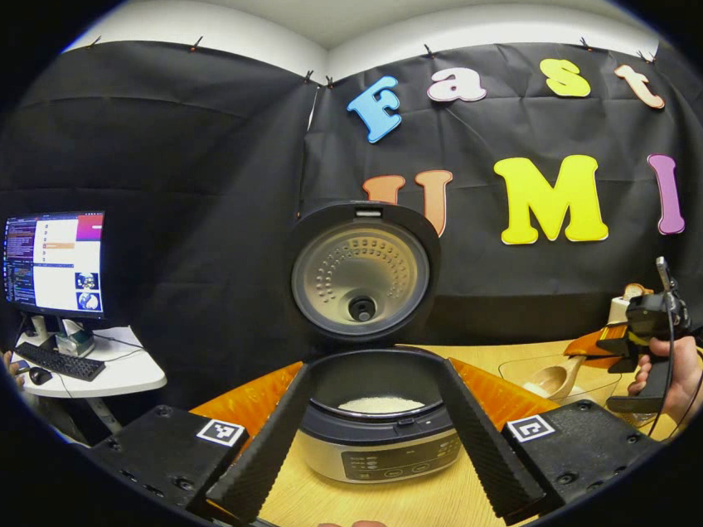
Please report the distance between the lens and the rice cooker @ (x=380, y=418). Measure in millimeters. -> Around 200 mm.
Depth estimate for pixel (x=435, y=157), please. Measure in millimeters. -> Around 748 mm.
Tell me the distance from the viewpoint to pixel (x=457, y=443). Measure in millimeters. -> Around 189 mm.
